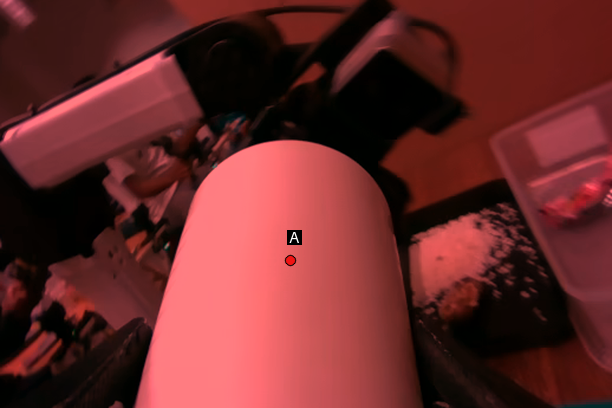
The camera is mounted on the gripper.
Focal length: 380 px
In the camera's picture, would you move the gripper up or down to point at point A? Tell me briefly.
Up, toward point A.
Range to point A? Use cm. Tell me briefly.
About 8.2 centimeters from the camera.
